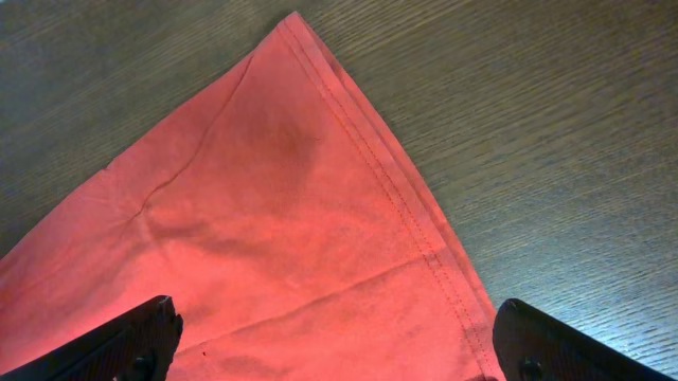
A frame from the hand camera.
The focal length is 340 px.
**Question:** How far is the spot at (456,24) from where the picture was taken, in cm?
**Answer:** ~19.8 centimeters

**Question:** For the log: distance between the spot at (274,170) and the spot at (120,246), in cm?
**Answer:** ~11.9 centimeters

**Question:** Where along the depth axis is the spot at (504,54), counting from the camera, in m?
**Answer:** ~0.194 meters

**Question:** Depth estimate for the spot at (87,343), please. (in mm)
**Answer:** ~65 millimeters

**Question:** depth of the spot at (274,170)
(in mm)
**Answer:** ~213 millimeters

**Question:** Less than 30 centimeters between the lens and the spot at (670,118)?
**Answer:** Yes

